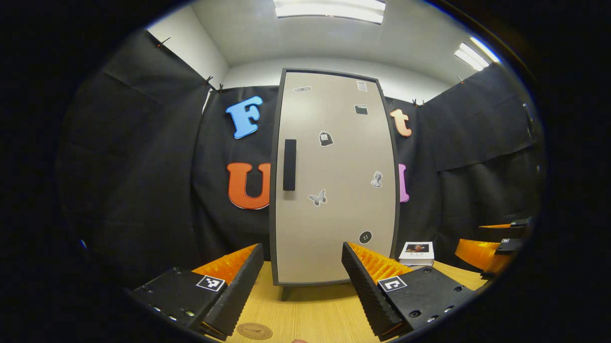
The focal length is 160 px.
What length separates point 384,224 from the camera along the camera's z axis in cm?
42.1

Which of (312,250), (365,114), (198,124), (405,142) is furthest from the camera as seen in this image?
(405,142)

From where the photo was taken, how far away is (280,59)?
148.2 cm

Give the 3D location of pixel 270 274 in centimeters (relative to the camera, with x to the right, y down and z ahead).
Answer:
(-16.6, 55.3, 60.2)

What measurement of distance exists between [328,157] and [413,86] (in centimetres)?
192.9

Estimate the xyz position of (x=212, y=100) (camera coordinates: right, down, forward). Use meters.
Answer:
(-0.680, -0.596, 0.925)

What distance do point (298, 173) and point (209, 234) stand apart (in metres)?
0.80

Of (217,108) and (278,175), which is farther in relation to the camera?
(217,108)

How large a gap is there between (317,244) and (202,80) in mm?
1291

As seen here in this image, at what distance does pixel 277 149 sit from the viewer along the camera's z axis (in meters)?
0.43

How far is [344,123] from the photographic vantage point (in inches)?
18.21

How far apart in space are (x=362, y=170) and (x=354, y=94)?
312 mm

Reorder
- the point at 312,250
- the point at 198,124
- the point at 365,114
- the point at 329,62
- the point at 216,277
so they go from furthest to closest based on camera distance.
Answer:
the point at 329,62
the point at 198,124
the point at 365,114
the point at 312,250
the point at 216,277

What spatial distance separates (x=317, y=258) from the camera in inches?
15.64

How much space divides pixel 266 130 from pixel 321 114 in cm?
55.3

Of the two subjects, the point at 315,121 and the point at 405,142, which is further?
the point at 405,142

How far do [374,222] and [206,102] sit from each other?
4.211ft

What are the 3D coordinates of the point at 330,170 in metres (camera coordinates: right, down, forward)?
(0.069, -0.002, 0.436)

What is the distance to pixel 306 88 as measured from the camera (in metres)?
0.48

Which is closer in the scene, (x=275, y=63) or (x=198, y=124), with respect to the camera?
(x=198, y=124)

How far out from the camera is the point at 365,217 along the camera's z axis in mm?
422

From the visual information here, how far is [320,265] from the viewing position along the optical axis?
1.295 feet

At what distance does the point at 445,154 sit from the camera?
783 mm
